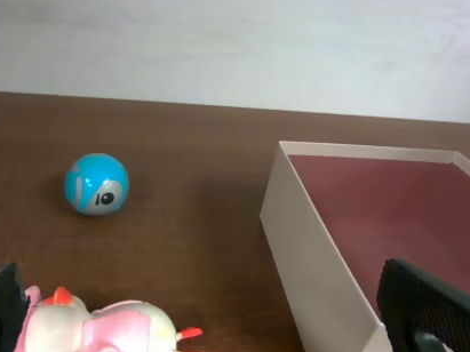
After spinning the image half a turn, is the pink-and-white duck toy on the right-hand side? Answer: yes
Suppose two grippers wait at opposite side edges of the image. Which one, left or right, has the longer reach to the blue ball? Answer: right
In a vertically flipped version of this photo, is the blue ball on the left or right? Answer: left
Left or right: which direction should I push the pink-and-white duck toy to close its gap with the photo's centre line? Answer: right
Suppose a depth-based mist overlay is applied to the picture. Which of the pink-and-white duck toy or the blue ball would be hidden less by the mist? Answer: the pink-and-white duck toy
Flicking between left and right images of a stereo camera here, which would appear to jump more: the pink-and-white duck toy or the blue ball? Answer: the pink-and-white duck toy
